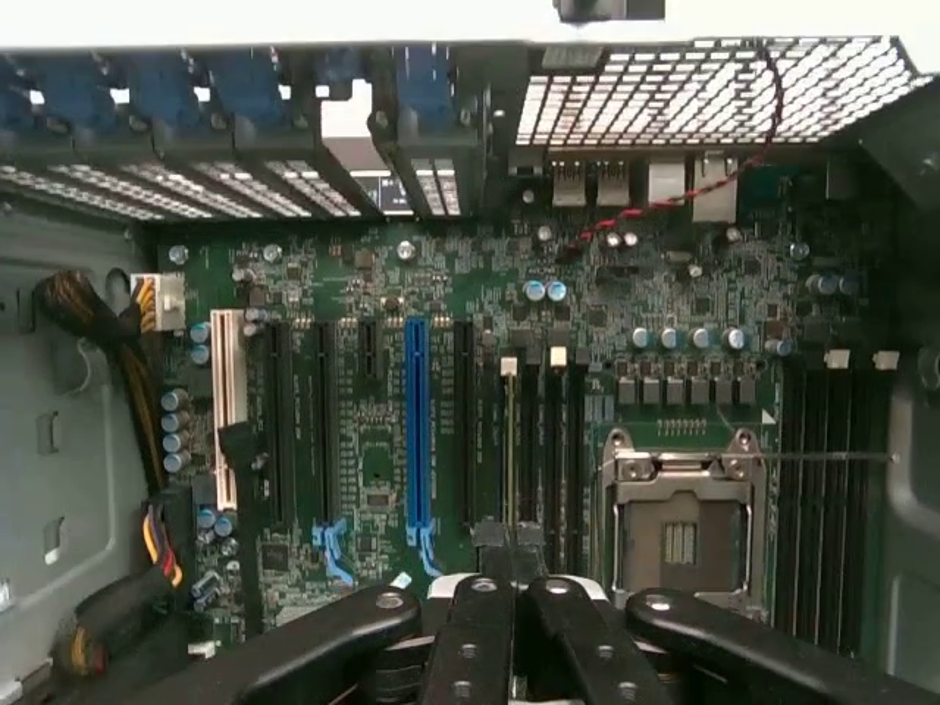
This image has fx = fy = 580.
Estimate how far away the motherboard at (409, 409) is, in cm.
25.6
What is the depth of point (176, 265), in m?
0.255
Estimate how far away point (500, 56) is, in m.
0.138
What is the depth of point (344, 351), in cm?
25.7
